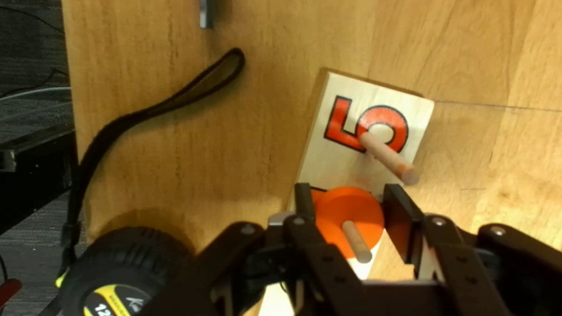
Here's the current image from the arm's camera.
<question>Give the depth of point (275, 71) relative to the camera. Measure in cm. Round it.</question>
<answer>17</answer>
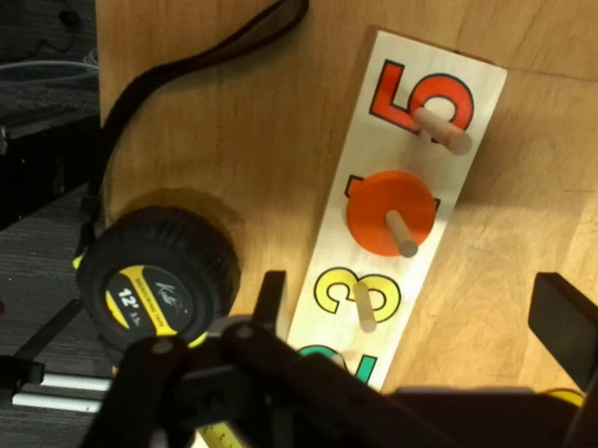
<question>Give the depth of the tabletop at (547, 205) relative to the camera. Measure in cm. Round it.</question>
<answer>21</answer>
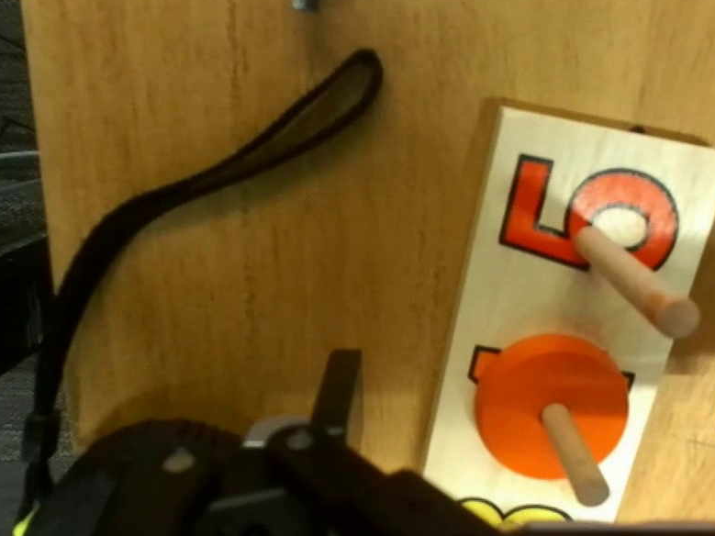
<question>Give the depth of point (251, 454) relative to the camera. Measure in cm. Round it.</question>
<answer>12</answer>
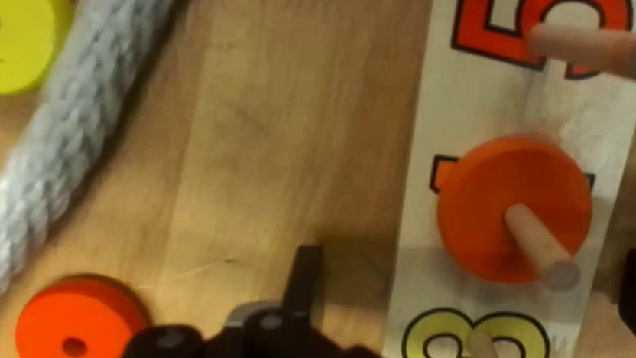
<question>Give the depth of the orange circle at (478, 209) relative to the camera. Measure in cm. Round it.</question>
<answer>13</answer>
